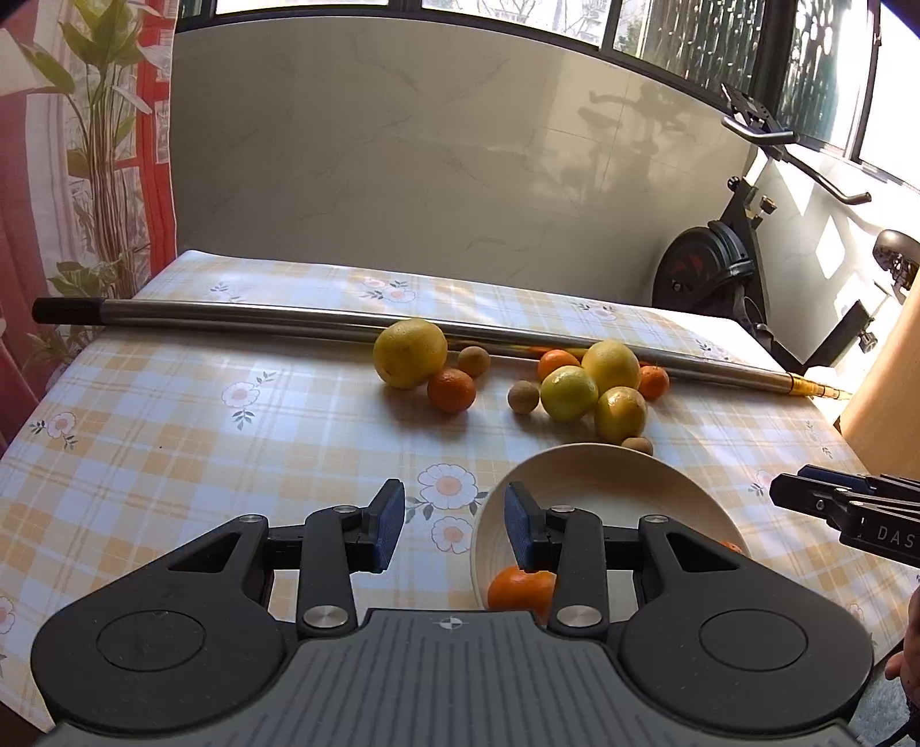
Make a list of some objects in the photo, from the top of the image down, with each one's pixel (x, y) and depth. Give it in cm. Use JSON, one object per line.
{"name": "black exercise bike", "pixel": [715, 269], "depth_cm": 113.4}
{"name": "long metal pole", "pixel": [295, 322], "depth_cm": 37.5}
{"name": "large yellow pomelo", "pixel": [407, 353], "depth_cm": 32.4}
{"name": "orange fruit", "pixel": [551, 360], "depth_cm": 37.6}
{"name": "orange fruit", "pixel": [654, 382], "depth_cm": 39.4}
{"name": "orange fruit", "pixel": [450, 391], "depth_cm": 32.6}
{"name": "white round plate", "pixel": [620, 485], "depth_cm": 29.3}

